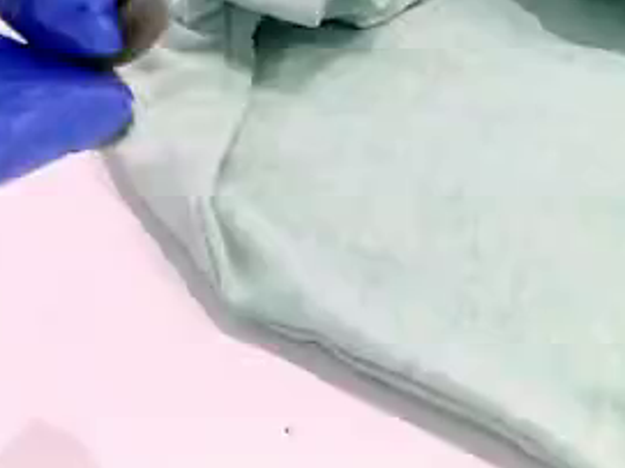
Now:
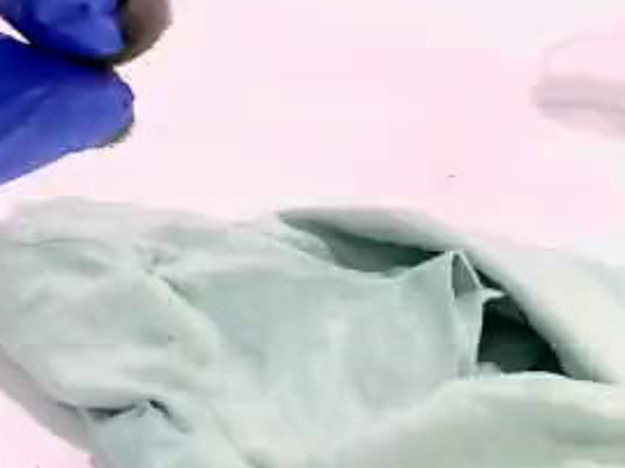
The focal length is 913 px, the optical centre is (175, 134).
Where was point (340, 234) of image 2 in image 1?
out of view
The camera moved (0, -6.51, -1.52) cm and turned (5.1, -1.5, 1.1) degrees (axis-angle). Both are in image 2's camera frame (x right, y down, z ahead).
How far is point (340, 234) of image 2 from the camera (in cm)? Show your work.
In image 1: out of view, so can't triangulate
Depth: about 20.1 cm
